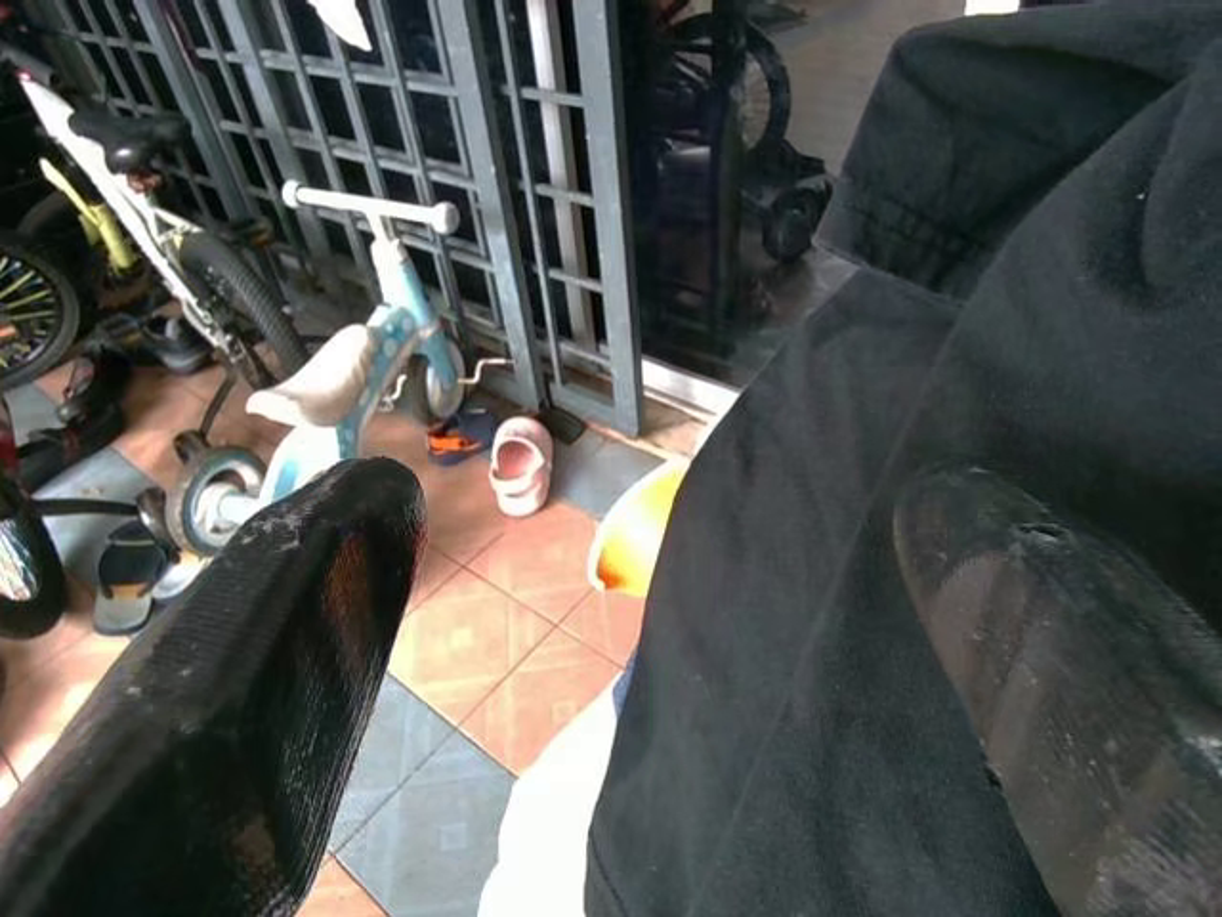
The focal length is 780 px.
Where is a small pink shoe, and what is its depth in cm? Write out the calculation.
Position in the image: (514, 461)
Edges: (521, 417), (521, 516)
Span in pixels = 516 - 417 = 99 px
Physical span: about 15.6 cm
Distance from the camera = focal length * physical span / span in pixels = 780 * 15.6 / 99 = 122.9 cm
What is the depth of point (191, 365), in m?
1.450
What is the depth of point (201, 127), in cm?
142.2
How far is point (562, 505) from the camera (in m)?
1.191
